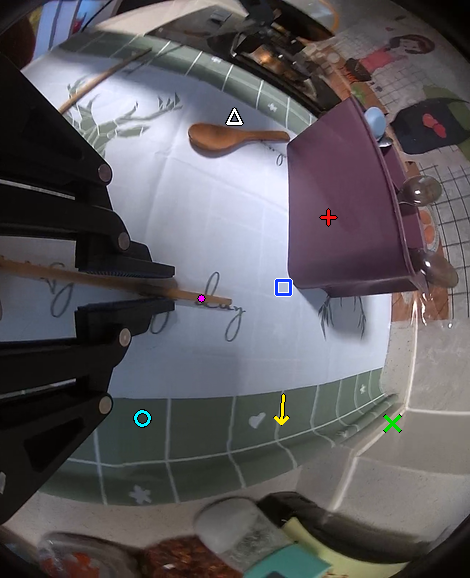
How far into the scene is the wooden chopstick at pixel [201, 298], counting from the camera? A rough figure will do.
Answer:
143 mm
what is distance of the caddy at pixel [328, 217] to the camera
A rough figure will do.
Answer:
151 mm
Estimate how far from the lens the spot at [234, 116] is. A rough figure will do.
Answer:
181 mm
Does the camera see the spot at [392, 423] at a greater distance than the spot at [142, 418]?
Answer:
Yes
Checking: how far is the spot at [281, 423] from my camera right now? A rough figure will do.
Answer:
164 mm
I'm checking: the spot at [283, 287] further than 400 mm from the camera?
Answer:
No
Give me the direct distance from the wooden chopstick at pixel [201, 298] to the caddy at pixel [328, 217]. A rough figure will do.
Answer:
112 mm
